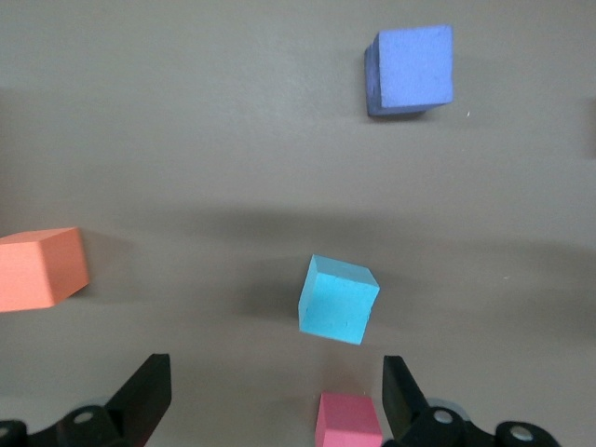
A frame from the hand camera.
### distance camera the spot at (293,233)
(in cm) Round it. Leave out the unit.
38

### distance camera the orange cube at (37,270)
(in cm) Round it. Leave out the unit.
32

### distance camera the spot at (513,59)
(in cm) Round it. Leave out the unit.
34

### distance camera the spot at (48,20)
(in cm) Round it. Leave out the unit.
33

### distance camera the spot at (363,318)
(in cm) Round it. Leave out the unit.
33

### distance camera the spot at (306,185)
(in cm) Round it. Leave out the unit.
37

